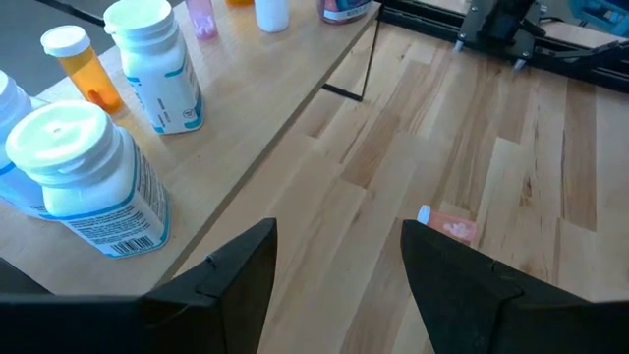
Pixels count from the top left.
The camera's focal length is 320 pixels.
What's the remaining forward stroke to the small orange vial near (64, 39)? Roughly is fine.
13cm.
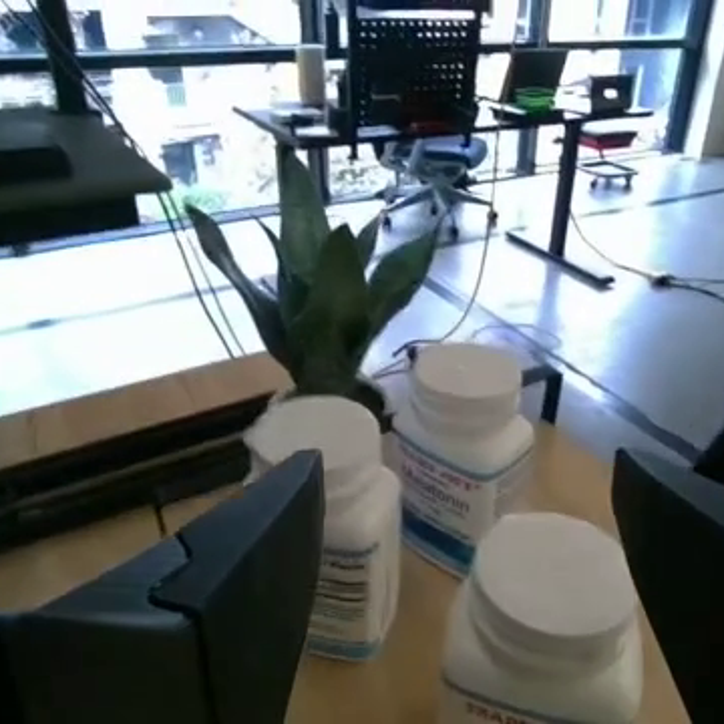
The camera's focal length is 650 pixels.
What's the remaining forward stroke to the small white bottle near (546, 634)? Roughly is fine.
2cm.
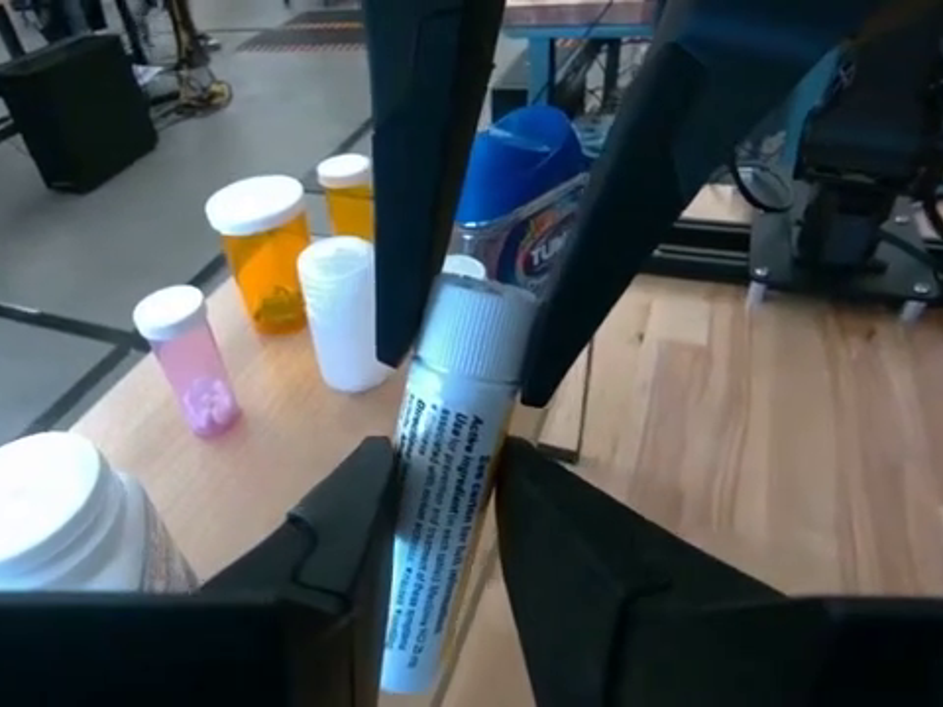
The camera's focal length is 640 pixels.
What's the remaining forward stroke to the pink vial? Roughly is fine.
13cm.
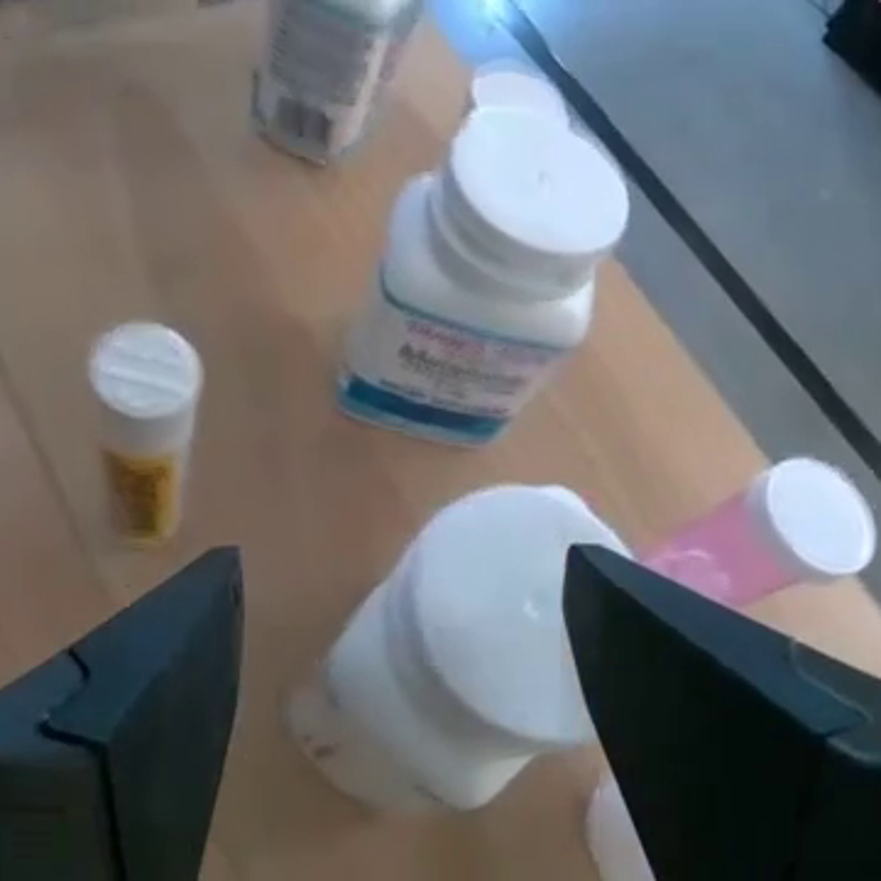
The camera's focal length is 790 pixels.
What's the remaining forward stroke to the white bottle near (507, 223)? Roughly is fine.
6cm.
